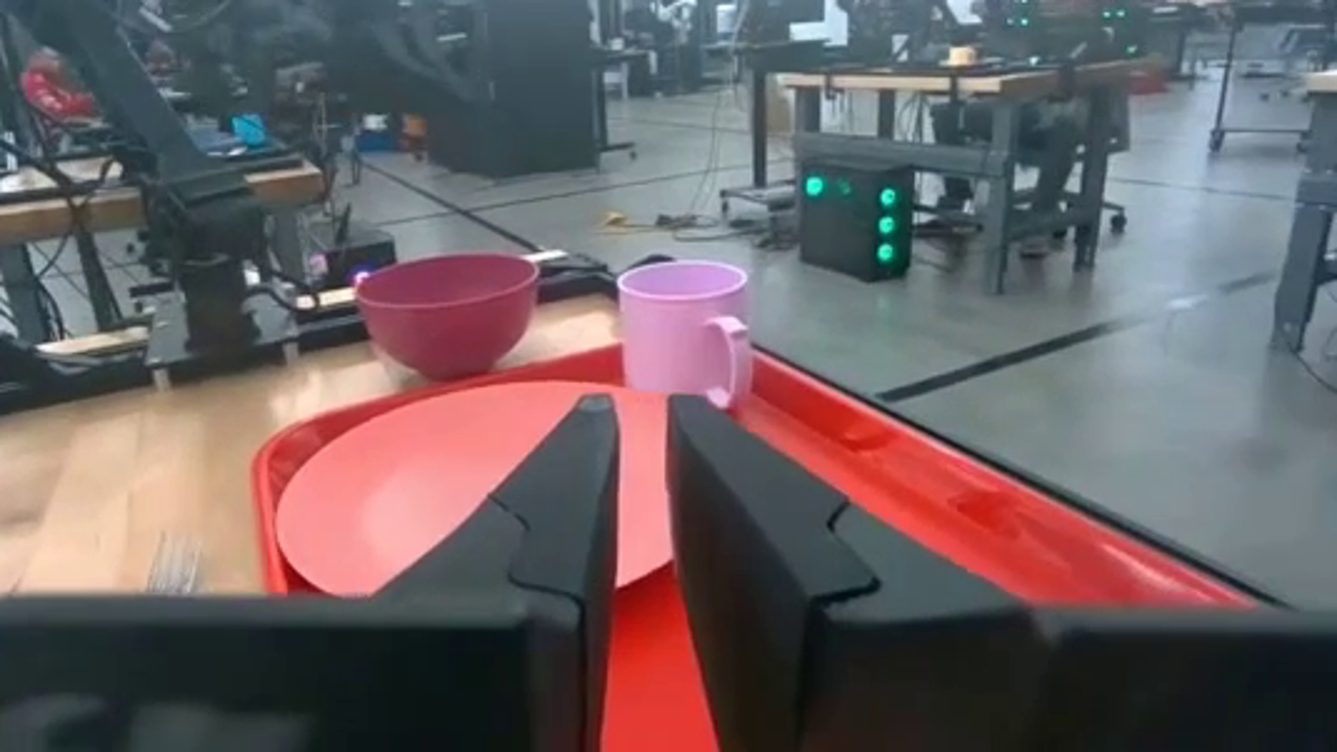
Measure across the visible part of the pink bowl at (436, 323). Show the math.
Physical size ≈ 13.1 cm
Edge pixels: (369, 328), (532, 305)
Size in the image = √((532 - 369)² + (328 - 305)²) = 165 px
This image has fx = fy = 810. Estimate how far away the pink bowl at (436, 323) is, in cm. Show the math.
Distance from the camera = focal length × physical size / size in the image = 810 × 13.1 / 165 = 64.3 cm
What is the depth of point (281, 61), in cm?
48.8
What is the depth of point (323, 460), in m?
0.49
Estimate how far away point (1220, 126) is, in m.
5.23
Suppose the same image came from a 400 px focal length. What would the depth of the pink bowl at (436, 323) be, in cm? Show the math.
Distance from the camera = focal length × physical size / size in the image = 400 × 13.1 / 165 = 31.8 cm
